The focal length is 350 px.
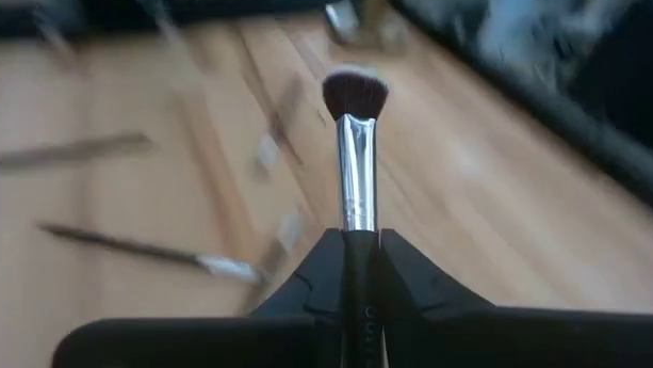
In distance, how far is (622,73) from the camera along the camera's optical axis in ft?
5.348

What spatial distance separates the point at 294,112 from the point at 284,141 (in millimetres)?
42

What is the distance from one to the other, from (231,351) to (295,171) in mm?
233

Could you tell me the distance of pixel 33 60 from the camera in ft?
1.085

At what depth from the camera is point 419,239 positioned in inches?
9.26

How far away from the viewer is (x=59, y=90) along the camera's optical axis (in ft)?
0.999

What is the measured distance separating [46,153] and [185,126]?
0.329 feet

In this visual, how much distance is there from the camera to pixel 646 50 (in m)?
1.564

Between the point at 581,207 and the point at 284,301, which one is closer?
the point at 284,301

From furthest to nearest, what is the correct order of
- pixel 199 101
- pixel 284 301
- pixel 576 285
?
1. pixel 199 101
2. pixel 576 285
3. pixel 284 301

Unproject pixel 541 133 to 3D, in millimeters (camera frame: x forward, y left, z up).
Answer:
(333, -207, 48)

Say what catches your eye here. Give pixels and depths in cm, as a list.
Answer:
- makeup brush [352,153]: 11.2 cm

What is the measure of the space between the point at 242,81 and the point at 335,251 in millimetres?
293

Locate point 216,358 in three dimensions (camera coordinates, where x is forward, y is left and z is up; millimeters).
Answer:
(35, 11, -18)

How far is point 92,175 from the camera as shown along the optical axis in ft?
0.797

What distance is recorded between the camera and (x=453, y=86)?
0.375 meters

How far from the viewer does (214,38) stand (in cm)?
39.4

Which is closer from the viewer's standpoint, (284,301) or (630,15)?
(284,301)
